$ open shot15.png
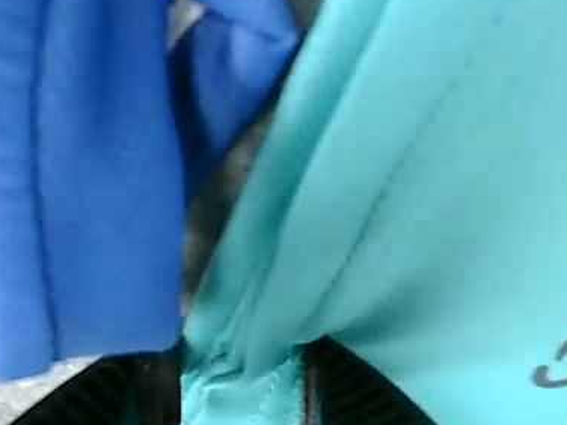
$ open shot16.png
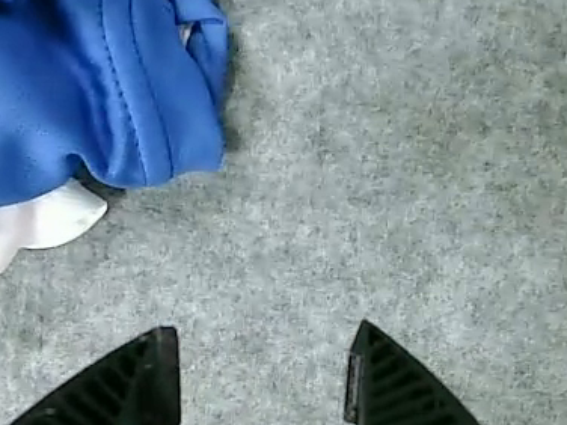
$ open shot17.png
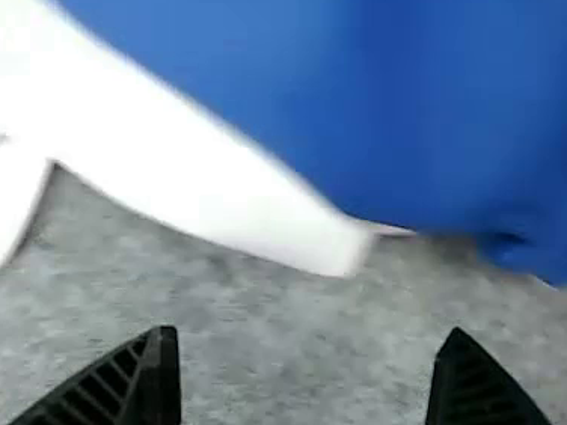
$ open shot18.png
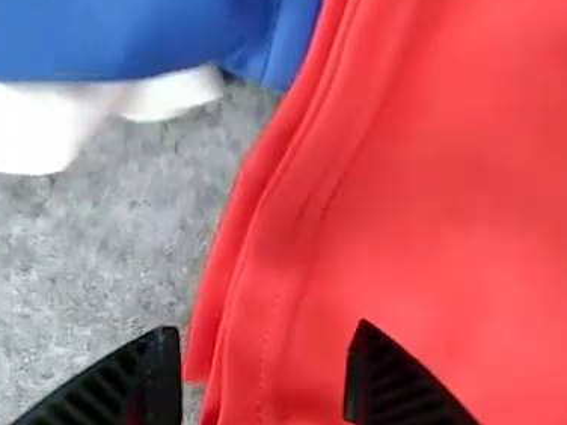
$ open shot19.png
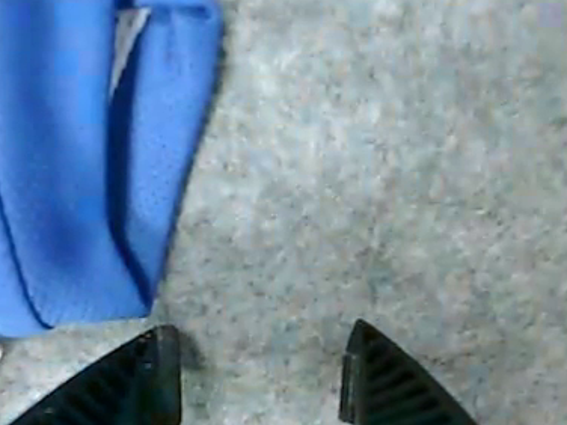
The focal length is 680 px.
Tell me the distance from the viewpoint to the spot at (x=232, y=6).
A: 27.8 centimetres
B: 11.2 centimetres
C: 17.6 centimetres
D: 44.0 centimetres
B
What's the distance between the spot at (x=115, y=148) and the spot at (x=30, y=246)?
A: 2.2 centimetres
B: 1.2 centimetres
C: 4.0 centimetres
A
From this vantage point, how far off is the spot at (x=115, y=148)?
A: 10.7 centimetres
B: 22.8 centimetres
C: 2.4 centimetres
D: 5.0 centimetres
A
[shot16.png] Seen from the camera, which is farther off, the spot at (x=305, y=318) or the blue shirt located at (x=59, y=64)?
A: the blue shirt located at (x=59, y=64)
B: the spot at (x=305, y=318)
B
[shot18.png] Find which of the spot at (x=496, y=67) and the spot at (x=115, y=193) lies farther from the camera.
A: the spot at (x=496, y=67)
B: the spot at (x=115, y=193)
B
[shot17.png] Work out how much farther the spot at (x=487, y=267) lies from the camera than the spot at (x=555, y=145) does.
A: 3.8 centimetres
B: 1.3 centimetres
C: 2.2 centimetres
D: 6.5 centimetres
D
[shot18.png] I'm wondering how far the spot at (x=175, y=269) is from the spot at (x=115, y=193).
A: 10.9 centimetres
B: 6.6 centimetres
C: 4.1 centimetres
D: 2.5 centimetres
D
